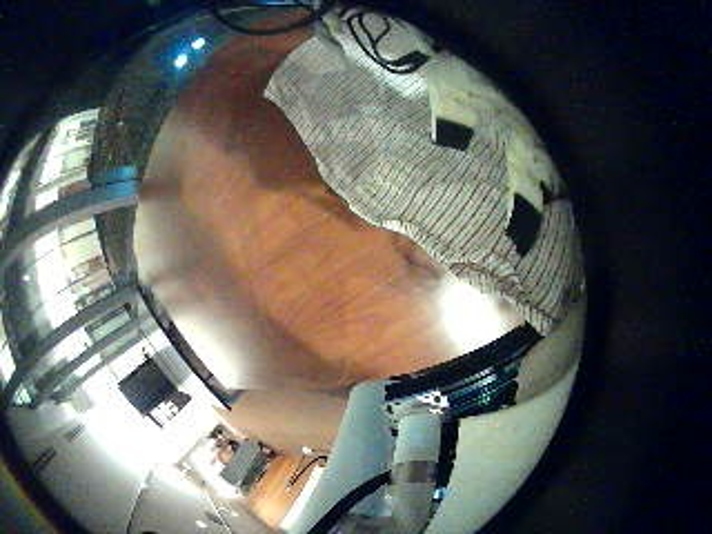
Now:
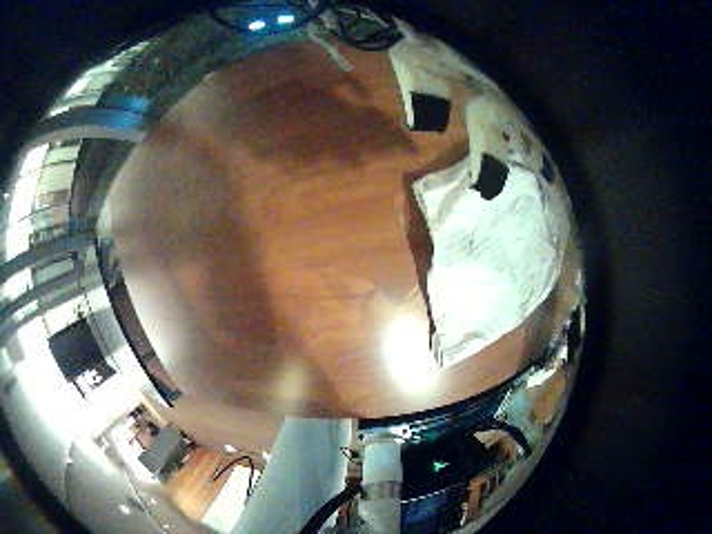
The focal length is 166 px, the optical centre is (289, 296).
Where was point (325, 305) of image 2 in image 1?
[267, 272]
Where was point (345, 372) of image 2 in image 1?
[313, 329]
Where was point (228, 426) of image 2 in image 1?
[299, 427]
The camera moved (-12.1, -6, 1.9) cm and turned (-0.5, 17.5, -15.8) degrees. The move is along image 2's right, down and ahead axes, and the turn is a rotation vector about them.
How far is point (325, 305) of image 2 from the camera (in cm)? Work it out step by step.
Match in image 1: (267, 272)
Lens distortion: small
With the camera's turn undone = (267, 272) rotated by (0.5, -17.5, 15.8) degrees = (221, 255)
Disparity in x = 221 − 325 = -104 px
Pixels from centre = 221 − 289 = -68 px
Depth = (focal length × move right − pixels from centre × move ahead) ÷ disparity = (166 × (-12.1) − (-68) × 1.9) ÷ (-104) = (-2008.6 − (-129.2)) ÷ (-104) = -1879.4 ÷ (-104) = 18.1 cm
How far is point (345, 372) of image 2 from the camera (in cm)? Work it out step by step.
Match in image 1: (313, 329)
Lens distortion: too large to triangulate
Estimated depth ≈ 20.0 cm
